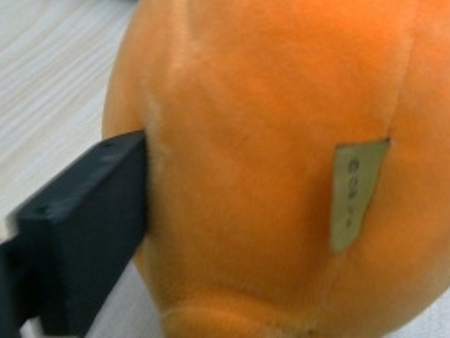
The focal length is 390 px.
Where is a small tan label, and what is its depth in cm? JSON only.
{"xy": [354, 195], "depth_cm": 6.5}
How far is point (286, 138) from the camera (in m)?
0.07
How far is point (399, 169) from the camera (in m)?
0.07
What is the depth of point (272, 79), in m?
0.06
